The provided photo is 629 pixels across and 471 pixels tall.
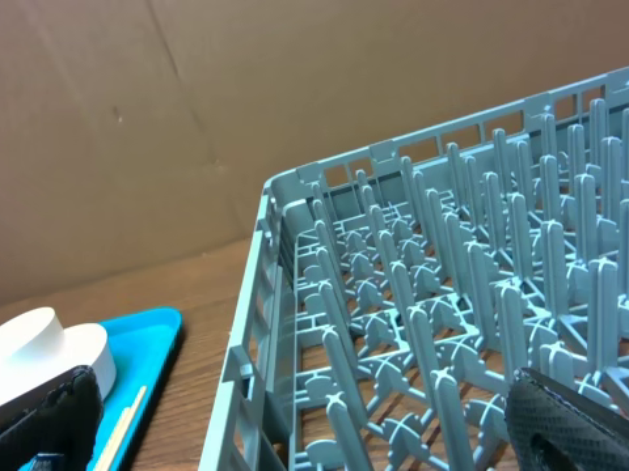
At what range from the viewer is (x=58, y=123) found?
1.860 feet

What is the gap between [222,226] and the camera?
63.7cm

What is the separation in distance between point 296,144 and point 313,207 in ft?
0.358

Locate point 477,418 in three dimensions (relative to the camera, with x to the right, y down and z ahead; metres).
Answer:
(0.095, 0.106, 0.249)

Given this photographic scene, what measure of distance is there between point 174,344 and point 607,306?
1.267ft

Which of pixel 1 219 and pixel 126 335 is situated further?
pixel 1 219

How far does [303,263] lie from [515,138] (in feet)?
0.969

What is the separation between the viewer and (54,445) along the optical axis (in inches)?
3.08

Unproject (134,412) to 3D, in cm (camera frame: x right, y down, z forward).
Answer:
(-15.7, 15.4, 36.3)

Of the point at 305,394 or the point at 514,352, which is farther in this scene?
the point at 305,394

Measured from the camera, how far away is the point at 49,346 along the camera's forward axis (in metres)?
0.371

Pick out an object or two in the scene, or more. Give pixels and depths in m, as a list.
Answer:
- rack (477, 314): 0.312 m

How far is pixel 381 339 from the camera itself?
342 millimetres

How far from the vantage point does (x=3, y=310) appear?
0.687 metres

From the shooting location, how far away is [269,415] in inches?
10.23

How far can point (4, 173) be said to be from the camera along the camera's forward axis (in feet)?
1.964

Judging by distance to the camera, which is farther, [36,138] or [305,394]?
[36,138]

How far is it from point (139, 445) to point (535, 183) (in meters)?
0.476
